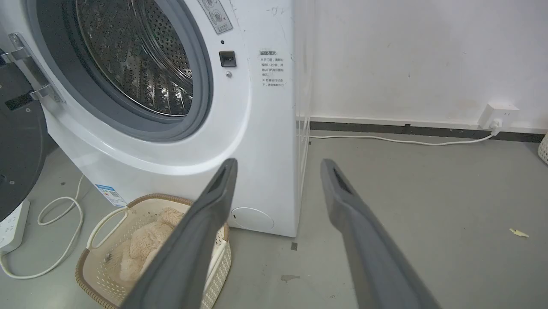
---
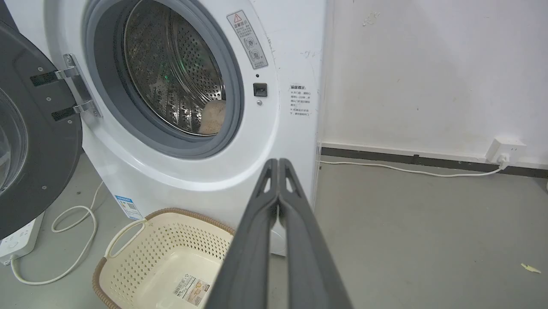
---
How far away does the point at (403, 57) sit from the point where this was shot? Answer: 69.6 cm.
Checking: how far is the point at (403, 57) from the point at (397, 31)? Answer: 8.8 cm.
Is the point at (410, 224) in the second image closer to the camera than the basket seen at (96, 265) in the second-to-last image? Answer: No.
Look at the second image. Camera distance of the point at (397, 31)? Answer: 66.2 cm.
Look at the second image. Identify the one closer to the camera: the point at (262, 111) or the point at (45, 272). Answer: The point at (262, 111).
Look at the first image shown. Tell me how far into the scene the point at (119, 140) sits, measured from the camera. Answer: 47.6 cm.
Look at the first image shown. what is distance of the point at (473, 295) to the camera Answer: 44.1 cm.
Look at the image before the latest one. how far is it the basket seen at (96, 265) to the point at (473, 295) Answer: 84.4 cm.
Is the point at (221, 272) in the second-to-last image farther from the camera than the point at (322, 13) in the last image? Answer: Yes.
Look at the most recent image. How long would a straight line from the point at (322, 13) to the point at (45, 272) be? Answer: 97.2 cm.
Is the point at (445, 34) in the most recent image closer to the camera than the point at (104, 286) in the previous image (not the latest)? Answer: No.
